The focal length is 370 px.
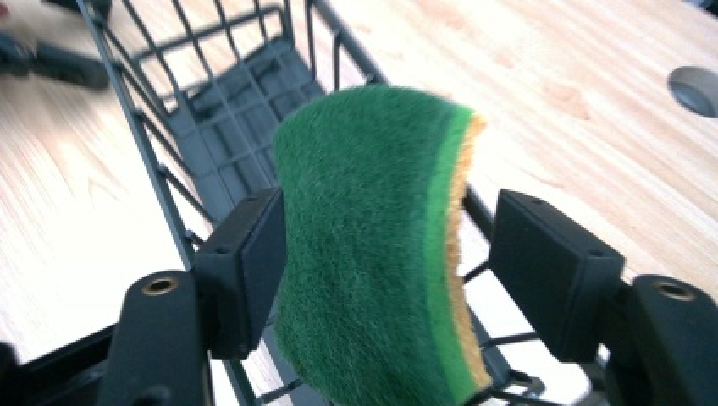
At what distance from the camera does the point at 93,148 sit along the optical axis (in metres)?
0.240

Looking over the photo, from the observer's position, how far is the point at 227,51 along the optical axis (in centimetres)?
27.7

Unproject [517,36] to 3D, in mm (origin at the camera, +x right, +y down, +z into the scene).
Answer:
(128, -134, 294)

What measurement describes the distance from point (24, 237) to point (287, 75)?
0.182 meters

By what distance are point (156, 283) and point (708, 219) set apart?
31.1 cm

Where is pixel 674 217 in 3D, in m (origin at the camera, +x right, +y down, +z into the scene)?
(0.203, 0.009, 0.234)

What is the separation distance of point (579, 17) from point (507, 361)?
28.4 centimetres

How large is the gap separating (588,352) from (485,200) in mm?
170

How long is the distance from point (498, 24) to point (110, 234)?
0.320m

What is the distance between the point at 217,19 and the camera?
0.290 m

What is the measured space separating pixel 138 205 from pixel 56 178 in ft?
0.191

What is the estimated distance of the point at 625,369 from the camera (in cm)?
6.2

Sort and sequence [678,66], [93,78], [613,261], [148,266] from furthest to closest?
[678,66]
[93,78]
[148,266]
[613,261]

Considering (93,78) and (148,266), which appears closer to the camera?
(148,266)

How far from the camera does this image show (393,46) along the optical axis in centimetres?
28.5

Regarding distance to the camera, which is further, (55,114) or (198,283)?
(55,114)

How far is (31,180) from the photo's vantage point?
0.754 feet

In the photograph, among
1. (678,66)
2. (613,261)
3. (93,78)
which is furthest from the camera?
(678,66)

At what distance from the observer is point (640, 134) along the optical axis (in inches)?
10.23

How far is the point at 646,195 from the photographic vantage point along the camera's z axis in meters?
0.240

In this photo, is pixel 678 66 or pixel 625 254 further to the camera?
pixel 678 66

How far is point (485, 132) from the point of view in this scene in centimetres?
25.4

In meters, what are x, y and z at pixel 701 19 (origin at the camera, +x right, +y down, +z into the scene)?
(0.290, -0.155, 0.311)
